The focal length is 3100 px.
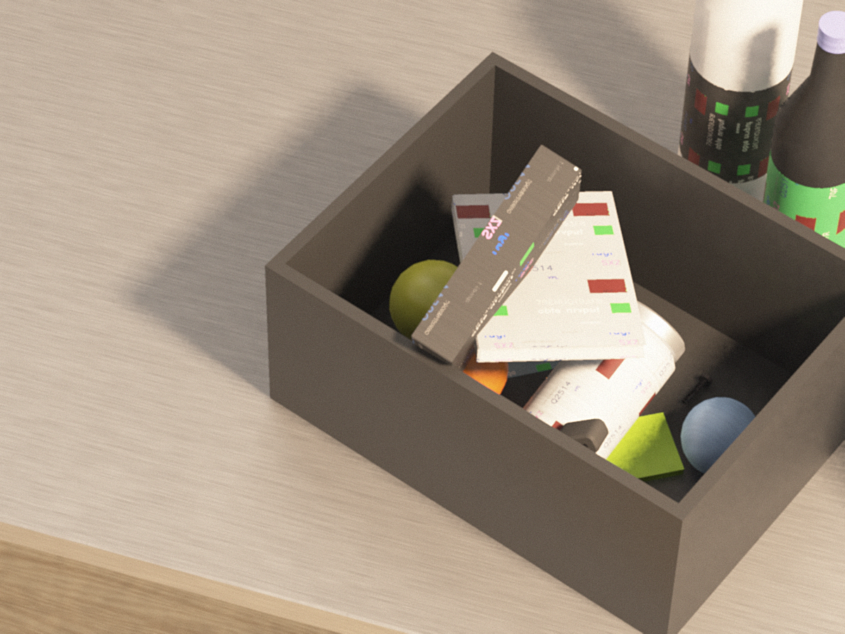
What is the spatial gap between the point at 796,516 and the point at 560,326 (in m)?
0.261

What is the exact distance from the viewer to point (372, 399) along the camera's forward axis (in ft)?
8.101

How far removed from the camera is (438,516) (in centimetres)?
250.1

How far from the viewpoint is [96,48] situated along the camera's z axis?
282.9 cm

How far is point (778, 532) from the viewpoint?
2.495 metres

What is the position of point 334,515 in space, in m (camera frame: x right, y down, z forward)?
(-0.071, 0.160, 2.500)

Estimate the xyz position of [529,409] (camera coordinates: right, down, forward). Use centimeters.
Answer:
(8.5, 7.4, 248.2)

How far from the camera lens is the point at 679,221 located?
8.402 feet

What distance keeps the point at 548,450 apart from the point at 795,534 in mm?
262

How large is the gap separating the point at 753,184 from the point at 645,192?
16.0 cm

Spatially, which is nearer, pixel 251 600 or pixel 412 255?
pixel 251 600

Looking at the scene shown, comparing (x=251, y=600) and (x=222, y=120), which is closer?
(x=251, y=600)

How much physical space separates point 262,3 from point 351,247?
0.420m

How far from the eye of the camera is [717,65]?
2.580 metres

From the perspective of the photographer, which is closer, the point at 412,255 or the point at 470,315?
the point at 470,315

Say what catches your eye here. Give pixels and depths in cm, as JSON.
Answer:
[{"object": "book", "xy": [561, 288], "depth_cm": 246.1}, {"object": "bottle", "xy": [813, 141], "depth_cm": 249.8}]

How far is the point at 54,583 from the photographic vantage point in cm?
334.5

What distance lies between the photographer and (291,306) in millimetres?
2458
